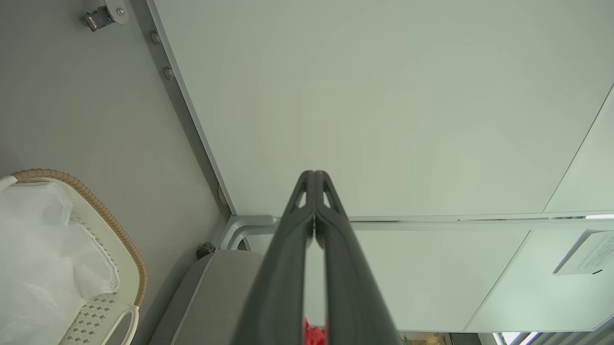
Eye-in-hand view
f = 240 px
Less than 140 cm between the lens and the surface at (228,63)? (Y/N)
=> Y
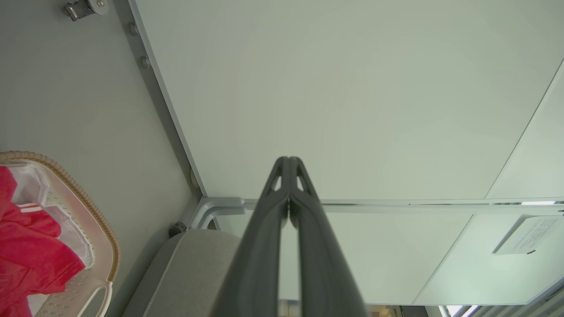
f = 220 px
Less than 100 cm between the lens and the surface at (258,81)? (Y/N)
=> Y
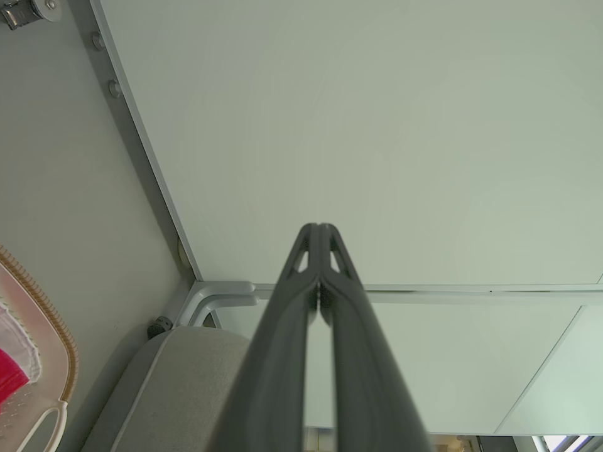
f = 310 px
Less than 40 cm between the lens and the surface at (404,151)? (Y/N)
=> N
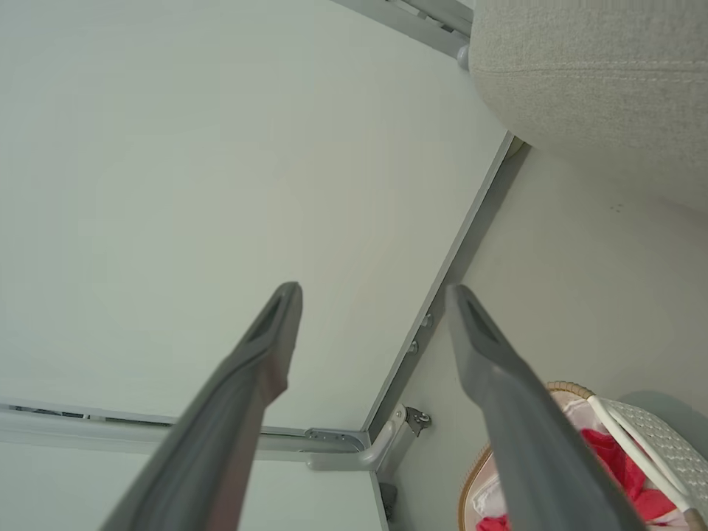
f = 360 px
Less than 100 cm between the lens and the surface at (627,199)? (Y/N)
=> Y
